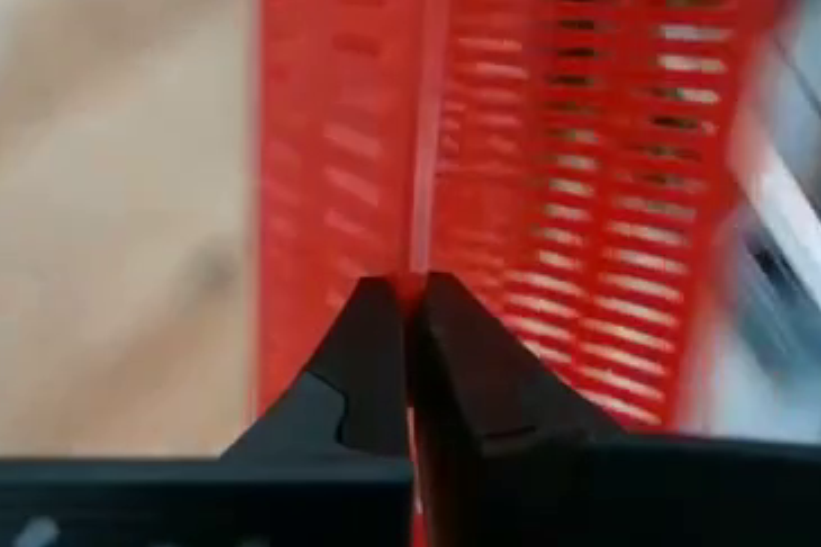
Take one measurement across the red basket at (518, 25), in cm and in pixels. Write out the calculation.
Real span ~ 10.4 cm
Opposite edges: (260, 112), (730, 139)
Apparent span = sqrt((730 - 260)**2 + (139 - 112)**2) = 471 px
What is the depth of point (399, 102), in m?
0.107
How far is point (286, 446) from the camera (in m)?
0.060
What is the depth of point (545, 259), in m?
0.194
